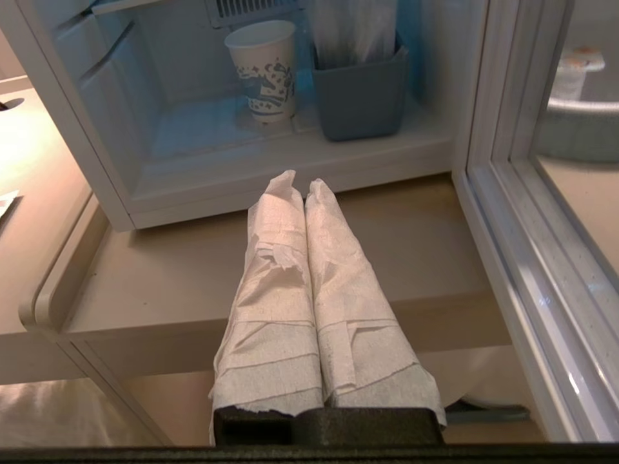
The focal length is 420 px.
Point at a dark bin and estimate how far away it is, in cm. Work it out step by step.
Location: (360, 91)
Edges: (316, 94), (405, 84)
Span in the image = sqrt((405 - 316)^2 + (94 - 84)^2) = 90 px
Real span: about 7.9 cm
Distance from the camera = focal length * real span / span in the image = 420 * 7.9 / 90 = 36.9 cm
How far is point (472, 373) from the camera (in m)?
0.609
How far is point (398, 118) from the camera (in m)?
0.396
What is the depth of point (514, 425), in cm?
70.2
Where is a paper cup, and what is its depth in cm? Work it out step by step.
Location: (260, 44)
Edges: (237, 71), (295, 71)
Span in the image = 295 - 237 = 58 px
Real span: about 6.1 cm
Distance from the camera = focal length * real span / span in the image = 420 * 6.1 / 58 = 44.2 cm
